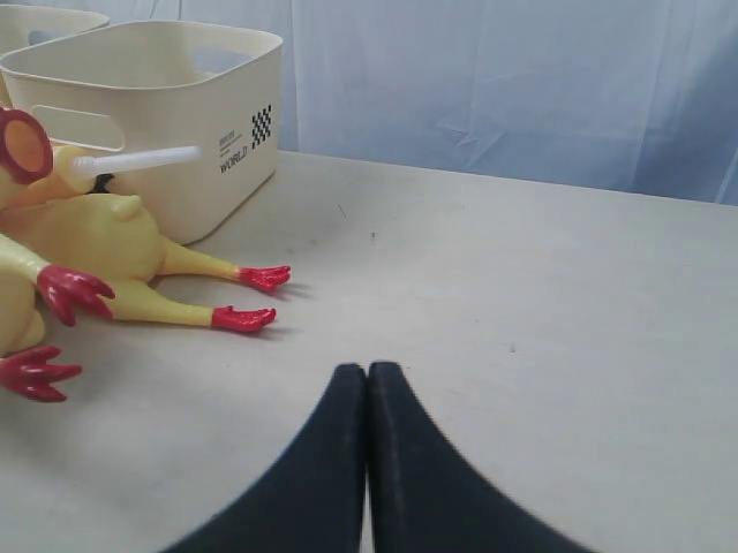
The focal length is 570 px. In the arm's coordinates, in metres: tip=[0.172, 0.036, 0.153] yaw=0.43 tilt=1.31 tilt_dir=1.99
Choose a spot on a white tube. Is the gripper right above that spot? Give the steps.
White tube: pixel (88, 166)
Where the gripper would land: below the picture
Offset right in the picture ≈ -0.198 m
Offset up in the picture ≈ 0.303 m
Picture right, in the arm's axes = (cos(yaw), sin(yaw)) = (cos(0.43), sin(0.43)) = (0.909, 0.417)
Picture up, in the arm's axes = (-sin(yaw), cos(yaw)) = (-0.417, 0.909)
Move = offset right · picture right + offset up · picture up = -0.198 · (0.909, 0.417) + 0.303 · (-0.417, 0.909) = (-0.306, 0.193) m
New position = tip + move = (0.172, 0.036) + (-0.306, 0.193) = (-0.134, 0.229) m
Length of the move = √((-0.306)² + 0.193²) = 0.362 m
Lined up (within 0.02 m)? 0.362 ≥ 0.02, so no
